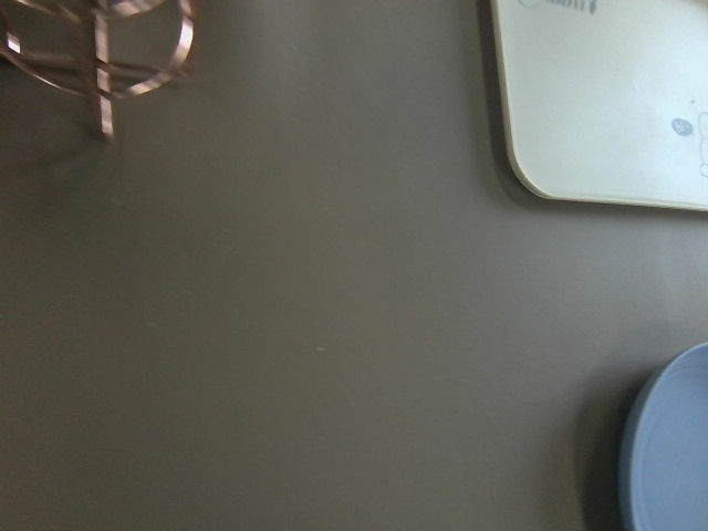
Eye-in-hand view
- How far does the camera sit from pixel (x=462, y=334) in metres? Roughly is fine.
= 0.37
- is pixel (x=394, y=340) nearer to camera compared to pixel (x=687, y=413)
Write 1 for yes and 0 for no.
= 1
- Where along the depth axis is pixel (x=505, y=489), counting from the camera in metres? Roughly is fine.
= 0.36
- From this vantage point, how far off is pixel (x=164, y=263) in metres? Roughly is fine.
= 0.31
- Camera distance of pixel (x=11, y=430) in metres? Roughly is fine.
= 0.28
